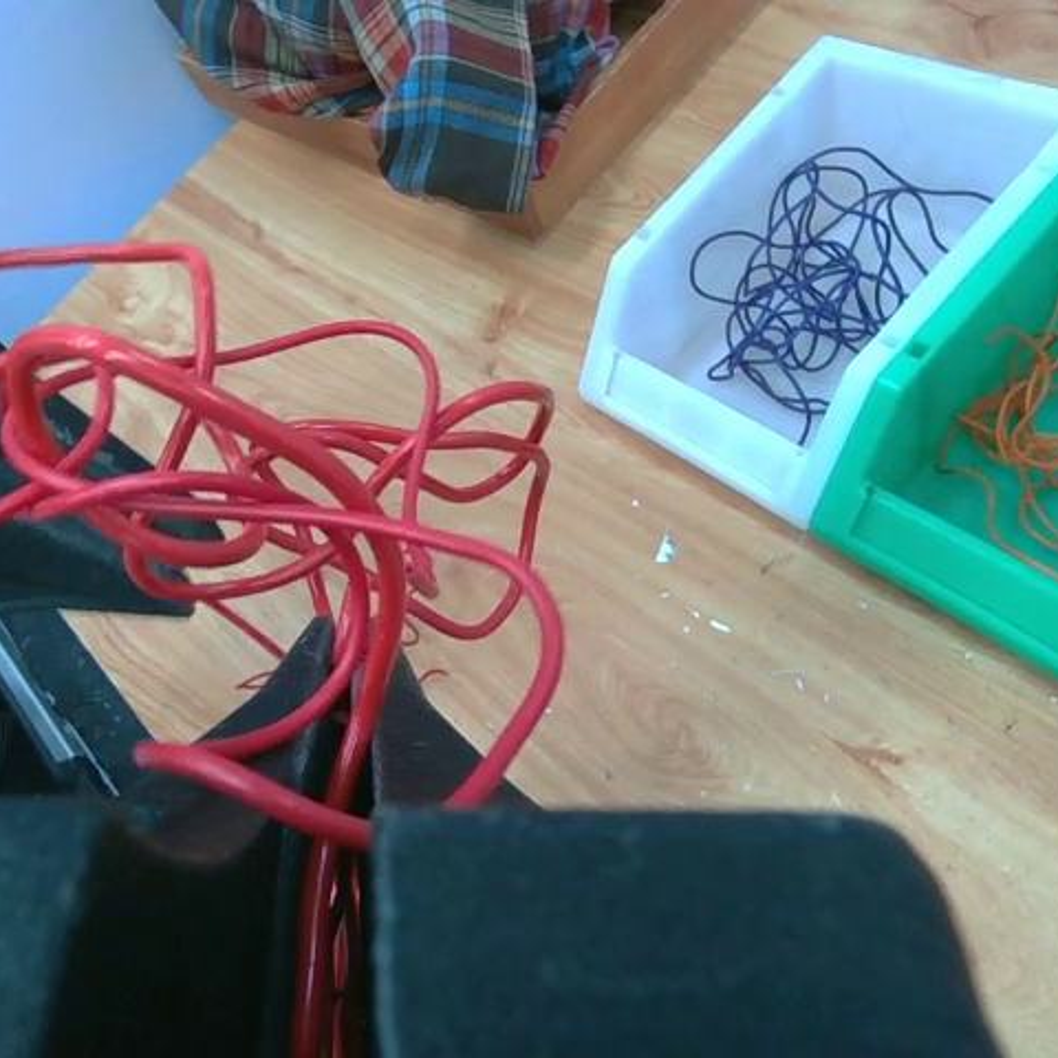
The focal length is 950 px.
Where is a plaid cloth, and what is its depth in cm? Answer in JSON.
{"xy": [461, 76], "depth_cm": 45.0}
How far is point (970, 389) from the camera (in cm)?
36.2
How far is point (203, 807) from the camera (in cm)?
7.7
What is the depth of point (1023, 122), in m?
0.359
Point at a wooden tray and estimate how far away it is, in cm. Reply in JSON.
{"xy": [651, 67], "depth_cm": 51.5}
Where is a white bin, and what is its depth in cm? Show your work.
Location: (968, 131)
Opposite edges: (667, 448), (948, 67)
Span in the image = √((948 − 667)² + (448 − 67)²) = 473 px
Physical span ≈ 18.6 cm
Depth = focal length × physical span / span in the image = 950 × 18.6 / 473 = 37.4 cm
